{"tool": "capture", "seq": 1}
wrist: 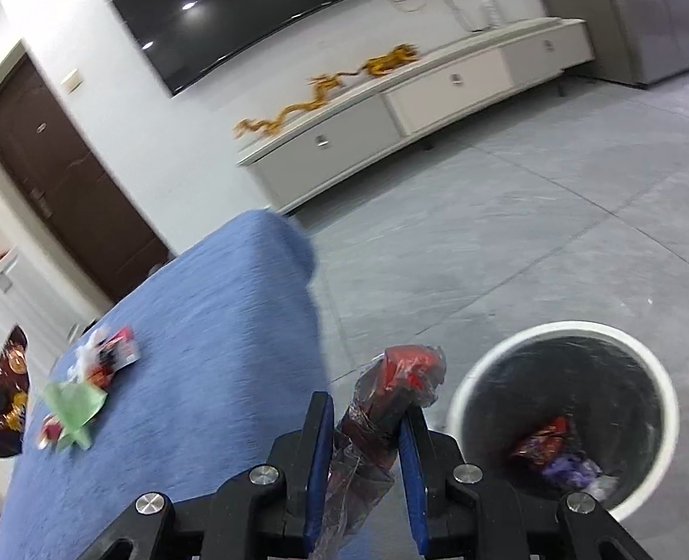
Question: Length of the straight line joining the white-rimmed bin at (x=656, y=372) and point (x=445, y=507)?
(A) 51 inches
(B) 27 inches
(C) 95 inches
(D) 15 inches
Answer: D

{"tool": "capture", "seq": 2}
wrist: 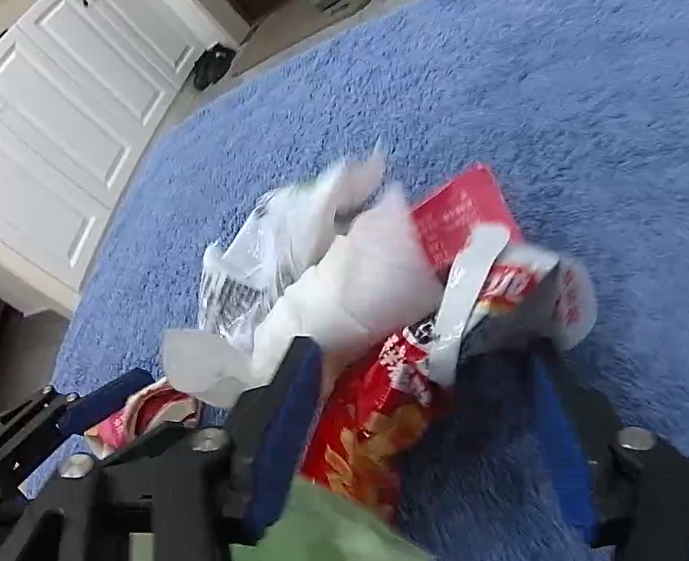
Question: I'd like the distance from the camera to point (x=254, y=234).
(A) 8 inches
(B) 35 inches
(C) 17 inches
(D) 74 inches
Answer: A

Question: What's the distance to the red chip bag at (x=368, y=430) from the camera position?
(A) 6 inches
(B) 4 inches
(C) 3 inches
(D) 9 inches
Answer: B

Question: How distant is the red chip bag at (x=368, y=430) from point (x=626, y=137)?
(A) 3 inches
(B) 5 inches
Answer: B

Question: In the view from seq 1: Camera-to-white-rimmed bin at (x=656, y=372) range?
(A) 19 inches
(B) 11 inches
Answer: B

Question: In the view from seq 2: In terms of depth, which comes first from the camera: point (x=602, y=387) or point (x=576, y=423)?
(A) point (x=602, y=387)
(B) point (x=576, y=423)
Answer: B

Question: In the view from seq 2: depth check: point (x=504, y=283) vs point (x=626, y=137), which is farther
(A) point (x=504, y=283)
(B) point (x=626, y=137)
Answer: B

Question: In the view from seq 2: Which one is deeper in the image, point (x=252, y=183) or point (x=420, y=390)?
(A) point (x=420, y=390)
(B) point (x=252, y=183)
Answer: B

